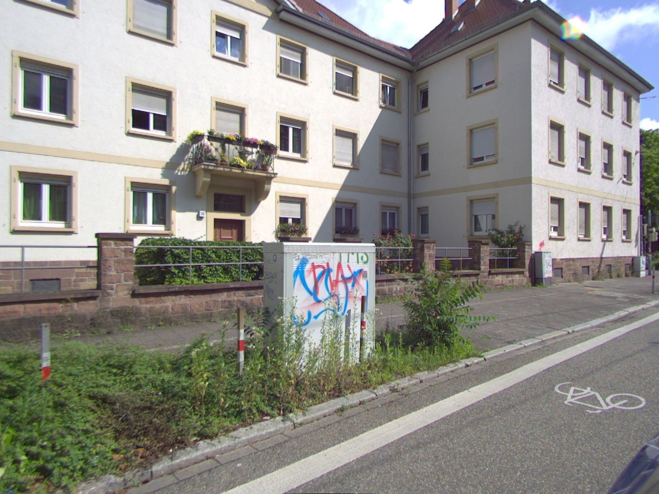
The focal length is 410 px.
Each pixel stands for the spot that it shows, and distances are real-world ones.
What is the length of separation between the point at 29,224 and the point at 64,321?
6.52 meters

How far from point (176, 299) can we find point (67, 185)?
22.3ft

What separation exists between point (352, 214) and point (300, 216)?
2.78 metres

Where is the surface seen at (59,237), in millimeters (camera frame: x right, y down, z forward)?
(-7587, -258, 11510)

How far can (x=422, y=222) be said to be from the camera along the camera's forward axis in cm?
2016

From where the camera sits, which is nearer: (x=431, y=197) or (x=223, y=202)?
(x=223, y=202)

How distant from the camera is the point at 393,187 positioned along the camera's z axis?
19.5 metres

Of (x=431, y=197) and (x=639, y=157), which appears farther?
(x=639, y=157)

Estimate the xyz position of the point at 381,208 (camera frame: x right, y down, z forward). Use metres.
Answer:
(2.39, -1.70, 18.92)

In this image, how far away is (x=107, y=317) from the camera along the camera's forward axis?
6.80 m

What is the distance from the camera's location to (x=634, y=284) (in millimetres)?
16746

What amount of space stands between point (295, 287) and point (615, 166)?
71.8 ft

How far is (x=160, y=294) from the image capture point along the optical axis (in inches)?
291

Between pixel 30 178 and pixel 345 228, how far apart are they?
10.9m

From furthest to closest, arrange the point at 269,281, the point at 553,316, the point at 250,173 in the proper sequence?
the point at 250,173 > the point at 553,316 > the point at 269,281

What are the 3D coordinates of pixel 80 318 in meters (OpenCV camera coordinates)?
(-3.99, 1.11, 6.59)

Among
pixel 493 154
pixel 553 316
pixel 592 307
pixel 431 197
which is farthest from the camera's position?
pixel 431 197

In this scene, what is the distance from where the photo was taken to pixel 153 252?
830cm

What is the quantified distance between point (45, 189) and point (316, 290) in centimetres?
1045

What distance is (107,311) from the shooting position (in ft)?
22.3

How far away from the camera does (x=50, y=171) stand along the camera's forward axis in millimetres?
11340

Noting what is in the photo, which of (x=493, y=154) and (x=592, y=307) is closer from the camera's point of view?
(x=592, y=307)

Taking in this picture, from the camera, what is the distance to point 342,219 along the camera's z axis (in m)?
17.9
